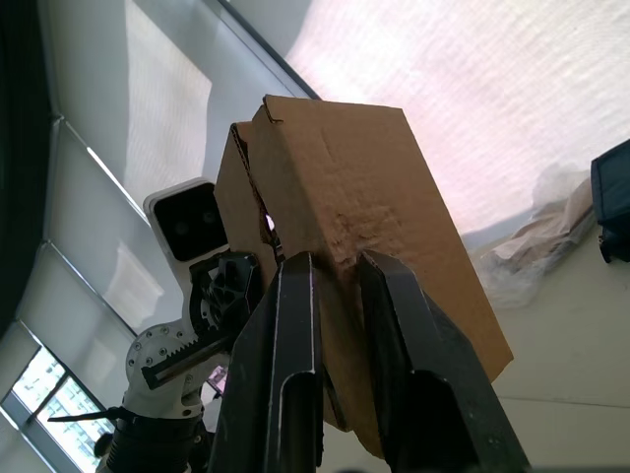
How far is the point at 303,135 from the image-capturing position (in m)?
0.115

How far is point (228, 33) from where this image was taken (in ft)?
3.072

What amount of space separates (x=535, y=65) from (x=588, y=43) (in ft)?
0.243

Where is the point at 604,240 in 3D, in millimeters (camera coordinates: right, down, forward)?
(306, 7, 401)

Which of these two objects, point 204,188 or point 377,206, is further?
point 204,188

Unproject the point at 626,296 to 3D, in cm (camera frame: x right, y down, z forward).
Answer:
(29.2, 5.8, 35.5)

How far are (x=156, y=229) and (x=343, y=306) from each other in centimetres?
17.4

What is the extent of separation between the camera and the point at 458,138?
2.539ft

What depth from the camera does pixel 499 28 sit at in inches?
24.85

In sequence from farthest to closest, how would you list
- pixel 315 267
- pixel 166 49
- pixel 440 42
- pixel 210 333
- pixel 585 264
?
pixel 166 49
pixel 440 42
pixel 585 264
pixel 210 333
pixel 315 267

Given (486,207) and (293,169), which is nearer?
(293,169)

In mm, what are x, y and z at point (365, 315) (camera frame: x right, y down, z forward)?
(11, 19, 87)

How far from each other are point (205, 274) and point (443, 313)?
0.169m

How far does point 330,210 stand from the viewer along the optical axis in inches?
4.32

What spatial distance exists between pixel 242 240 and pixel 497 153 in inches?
28.19

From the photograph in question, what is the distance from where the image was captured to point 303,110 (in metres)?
0.119

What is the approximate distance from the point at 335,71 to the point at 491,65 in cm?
33.0

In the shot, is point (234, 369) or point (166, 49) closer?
point (234, 369)

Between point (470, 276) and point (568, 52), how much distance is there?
65.2 cm

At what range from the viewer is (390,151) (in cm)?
13.6

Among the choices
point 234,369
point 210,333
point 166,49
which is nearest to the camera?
point 234,369

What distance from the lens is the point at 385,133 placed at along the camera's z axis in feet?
0.456

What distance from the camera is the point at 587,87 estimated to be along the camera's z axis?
610 mm
